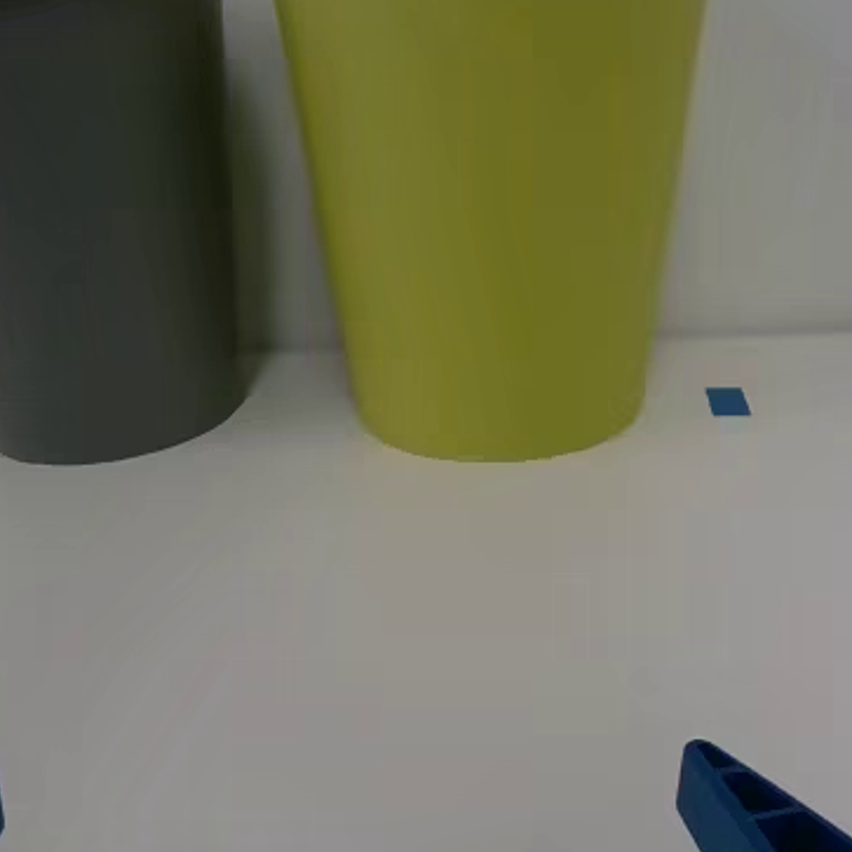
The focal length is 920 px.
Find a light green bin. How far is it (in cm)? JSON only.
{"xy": [498, 181], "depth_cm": 38.1}
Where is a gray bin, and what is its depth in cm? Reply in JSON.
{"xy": [76, 205], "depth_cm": 42.1}
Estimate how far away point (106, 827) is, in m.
0.273
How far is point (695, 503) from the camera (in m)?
0.403
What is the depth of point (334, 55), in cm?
38.1
